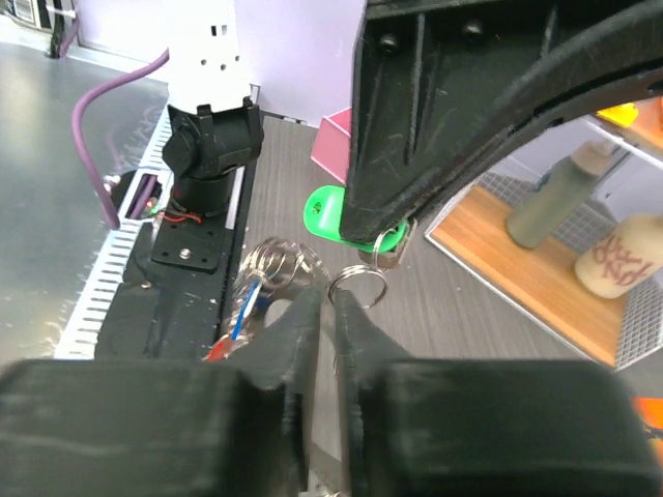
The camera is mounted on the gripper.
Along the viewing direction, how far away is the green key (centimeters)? 17.1 cm
